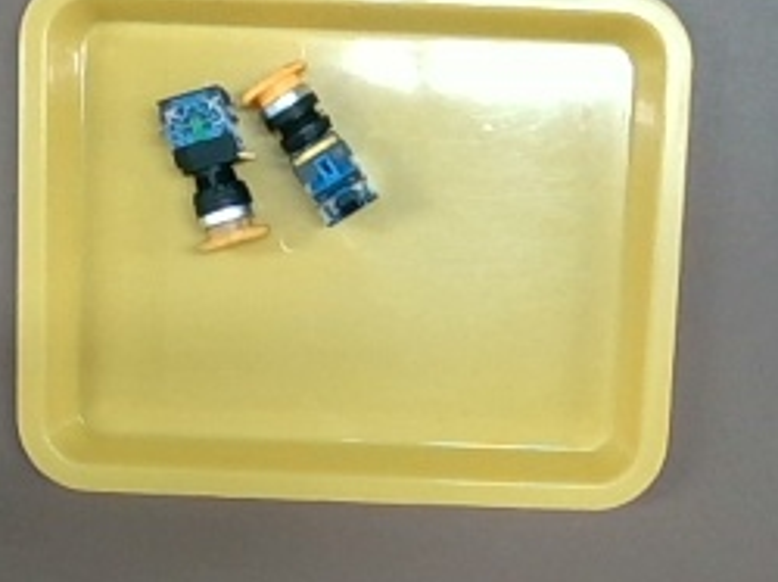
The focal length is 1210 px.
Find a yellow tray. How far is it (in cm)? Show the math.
Pixel: (465, 343)
Opposite edges: (21, 225), (680, 251)
Apparent span = sqrt((680 - 21)^2 + (251 - 225)^2) = 660 px
Physical span: about 33.1 cm
Depth = focal length * physical span / apparent span = 1210 * 33.1 / 660 = 60.7 cm
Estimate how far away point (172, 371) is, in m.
0.640
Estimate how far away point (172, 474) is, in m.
0.619
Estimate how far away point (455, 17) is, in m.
0.605
